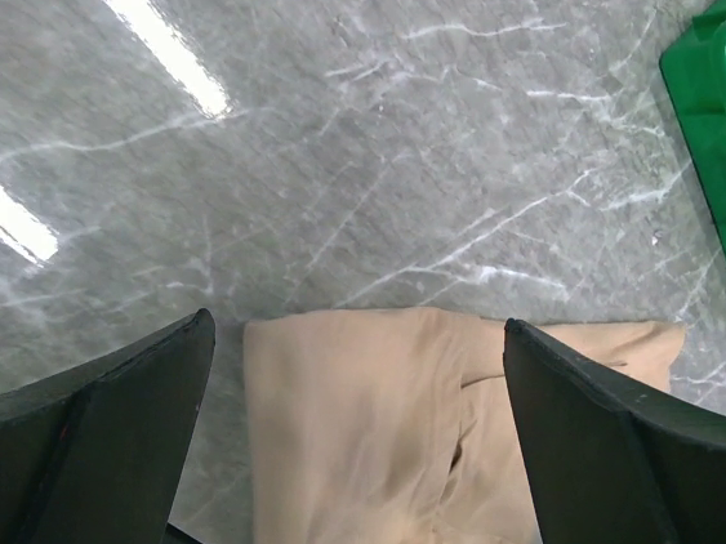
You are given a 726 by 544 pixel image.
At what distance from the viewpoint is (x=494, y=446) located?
381mm

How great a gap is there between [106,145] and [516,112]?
0.848ft

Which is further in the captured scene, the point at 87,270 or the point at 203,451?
the point at 203,451

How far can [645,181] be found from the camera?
0.418 metres

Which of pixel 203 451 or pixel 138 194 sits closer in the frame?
pixel 138 194

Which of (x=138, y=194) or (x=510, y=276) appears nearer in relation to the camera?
(x=138, y=194)

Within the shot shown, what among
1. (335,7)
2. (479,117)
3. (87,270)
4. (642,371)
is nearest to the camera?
(87,270)

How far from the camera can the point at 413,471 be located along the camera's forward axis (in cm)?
35.0

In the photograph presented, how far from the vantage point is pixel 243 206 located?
28.6 centimetres

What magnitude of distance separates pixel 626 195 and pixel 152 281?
1.202ft

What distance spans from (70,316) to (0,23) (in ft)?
0.454

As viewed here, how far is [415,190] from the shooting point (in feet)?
1.079

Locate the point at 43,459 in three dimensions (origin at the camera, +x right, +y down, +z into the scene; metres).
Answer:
(-0.048, 0.028, 0.076)

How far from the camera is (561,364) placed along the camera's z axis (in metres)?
0.104

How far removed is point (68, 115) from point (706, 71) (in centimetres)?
42.1

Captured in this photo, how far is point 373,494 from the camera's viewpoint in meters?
0.343

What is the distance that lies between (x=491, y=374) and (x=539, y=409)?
266 mm

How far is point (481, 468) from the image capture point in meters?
0.380

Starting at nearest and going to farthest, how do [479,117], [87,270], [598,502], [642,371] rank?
[598,502] < [87,270] < [479,117] < [642,371]

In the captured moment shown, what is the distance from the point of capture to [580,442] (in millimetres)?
92

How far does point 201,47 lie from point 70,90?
0.066m

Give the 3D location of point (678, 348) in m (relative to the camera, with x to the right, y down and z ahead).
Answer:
(0.303, 0.074, 0.473)

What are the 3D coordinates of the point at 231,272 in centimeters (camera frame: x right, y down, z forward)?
(-7.5, 0.0, 29.2)
